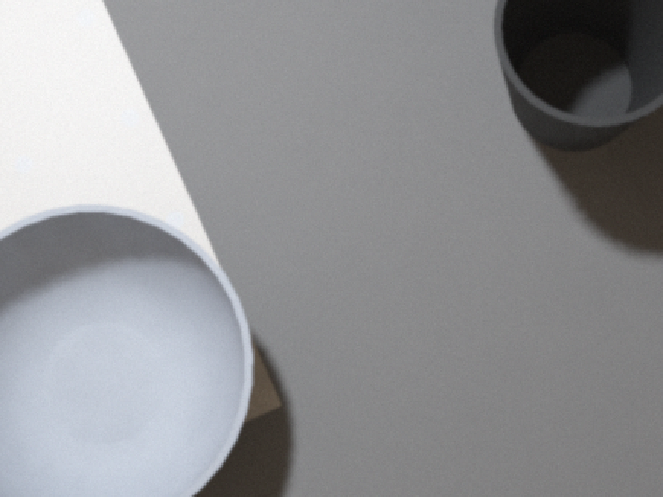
[request] What's the range from the camera to the point at (162, 404)? Measure in mm. No need to be exact. Just the number.
[reply] 731
[request] Please estimate how far the point at (502, 12) lies from the cup at (592, 37). Measure in mm. No need to be exact. Just the number.
[reply] 91
[request] What depth does the camera see the point at (69, 253) at? Measure in mm. No need to be exact. Just the number.
[reply] 727
[request] please estimate depth for the cup at (592, 37)
Measure in mm. No need to be exact. Just the number.
[reply] 757
[request] Distance of the point at (105, 445) from camera < 430 millimetres? Yes or no?
[reply] no
[request] Find the real distance, not the image one, between the point at (69, 253) and the bowl at (86, 371). Measure in mm. No need to be exact. Just the number.
[reply] 49
[request] Distance from the point at (186, 482) to the point at (250, 381)? Measure in mm. No need to be exact. Just the number.
[reply] 49
